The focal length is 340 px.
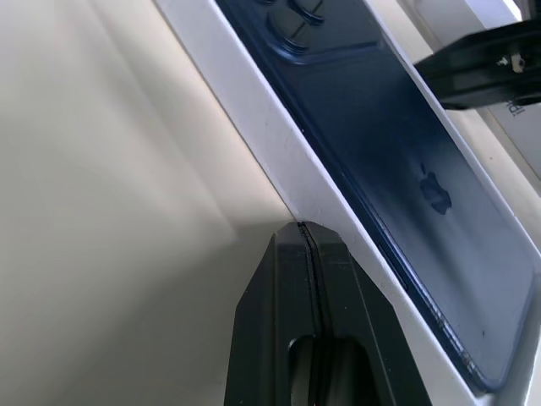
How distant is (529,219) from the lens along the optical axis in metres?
0.217

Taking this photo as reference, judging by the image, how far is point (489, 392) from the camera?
3.47 inches

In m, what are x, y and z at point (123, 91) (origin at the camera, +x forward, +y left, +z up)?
(0.094, 0.042, 0.033)

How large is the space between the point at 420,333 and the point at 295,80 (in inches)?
3.05

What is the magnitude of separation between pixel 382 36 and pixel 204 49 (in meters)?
0.078

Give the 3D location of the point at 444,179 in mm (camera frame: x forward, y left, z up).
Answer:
(118, -62, 10)

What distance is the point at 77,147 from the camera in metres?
0.082

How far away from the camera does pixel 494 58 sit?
14.4cm

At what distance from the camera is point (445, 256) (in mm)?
99

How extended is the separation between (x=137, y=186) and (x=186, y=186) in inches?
0.51

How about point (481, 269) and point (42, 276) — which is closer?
point (42, 276)

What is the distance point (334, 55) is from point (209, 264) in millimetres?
79

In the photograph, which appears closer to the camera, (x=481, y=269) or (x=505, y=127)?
(x=481, y=269)

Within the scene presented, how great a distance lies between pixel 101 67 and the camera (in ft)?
0.306

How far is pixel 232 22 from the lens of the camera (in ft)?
0.307

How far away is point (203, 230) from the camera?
90 millimetres

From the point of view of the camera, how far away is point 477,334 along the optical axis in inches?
3.67

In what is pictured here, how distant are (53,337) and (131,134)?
0.171 feet

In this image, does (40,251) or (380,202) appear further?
(380,202)

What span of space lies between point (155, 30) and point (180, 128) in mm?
37

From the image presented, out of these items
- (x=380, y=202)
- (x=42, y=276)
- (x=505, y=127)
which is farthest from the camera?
(x=505, y=127)

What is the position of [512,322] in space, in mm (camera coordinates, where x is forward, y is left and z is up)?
(106, -78, -38)

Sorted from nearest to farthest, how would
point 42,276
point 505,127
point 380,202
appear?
point 42,276 → point 380,202 → point 505,127
